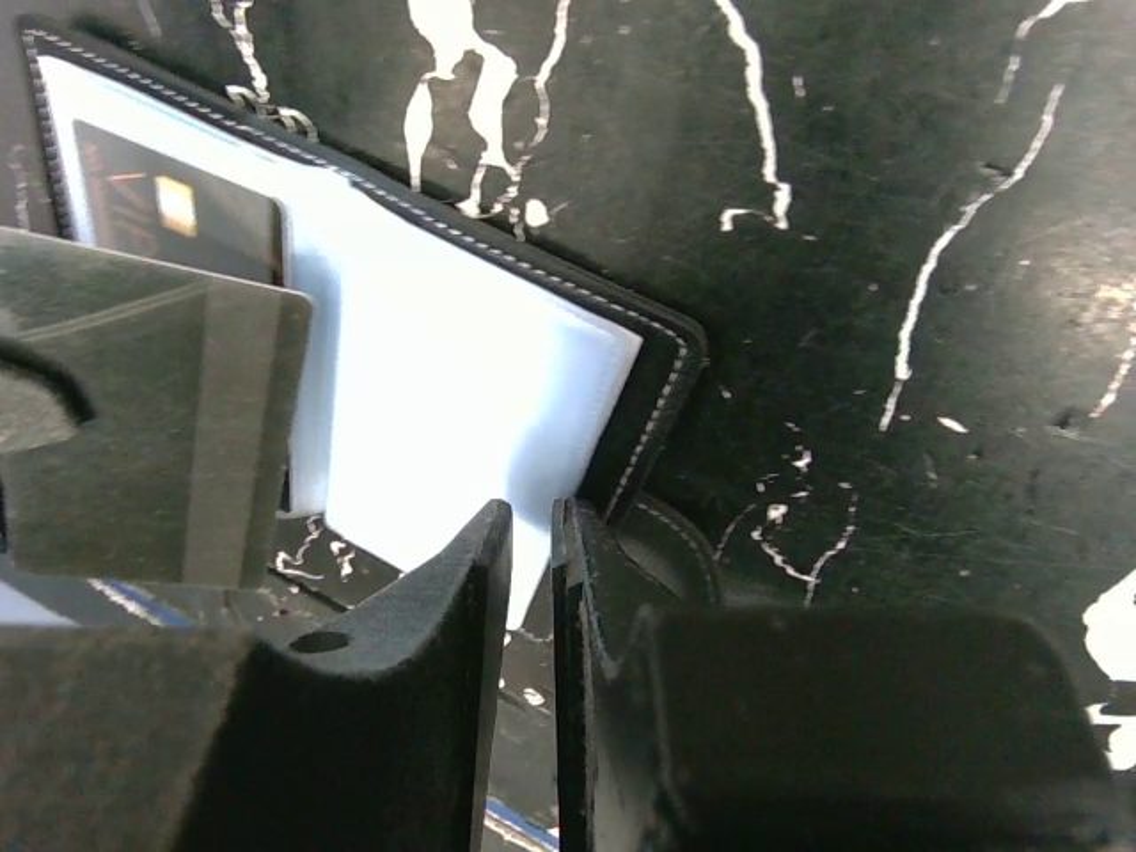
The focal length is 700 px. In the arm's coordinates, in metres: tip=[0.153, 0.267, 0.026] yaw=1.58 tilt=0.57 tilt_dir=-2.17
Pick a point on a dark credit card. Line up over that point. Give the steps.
Dark credit card: pixel (160, 208)
Going straight down, the gripper lands at: (540, 500)
Gap right in the picture ≈ -0.083 m
Gap up in the picture ≈ 0.056 m
Picture right, in the arm's axes = (cos(yaw), sin(yaw)) = (cos(1.58), sin(1.58)) = (-0.009, 1.000)
Picture up, in the arm's axes = (-sin(yaw), cos(yaw)) = (-1.000, -0.009)
Move = gap right × picture right + gap up × picture up = -0.083 × (-0.009, 1.000) + 0.056 × (-1.000, -0.009) = (-0.055, -0.084) m
Goal = tip + move = (0.153, 0.267) + (-0.055, -0.084) = (0.098, 0.183) m
Distance to move = √((-0.055)² + (-0.084)²) = 0.100 m
Lined up before the move (within 0.02 m)? 0.100 ≥ 0.02, so no
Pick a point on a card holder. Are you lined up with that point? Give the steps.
Card holder: pixel (480, 368)
Going straight down, the gripper lands at: (540, 500)
Gap right in the picture ≈ -0.013 m
Gap up in the picture ≈ 0.030 m
Picture right, in the arm's axes = (cos(yaw), sin(yaw)) = (cos(1.58), sin(1.58)) = (-0.009, 1.000)
Picture up, in the arm's axes = (-sin(yaw), cos(yaw)) = (-1.000, -0.009)
Move = gap right × picture right + gap up × picture up = -0.013 × (-0.009, 1.000) + 0.030 × (-1.000, -0.009) = (-0.030, -0.013) m
Goal = tip + move = (0.153, 0.267) + (-0.030, -0.013) = (0.123, 0.254) m
Distance to move = √((-0.030)² + (-0.013)²) = 0.033 m
Lined up (within 0.02 m)? 0.033 ≥ 0.02, so no
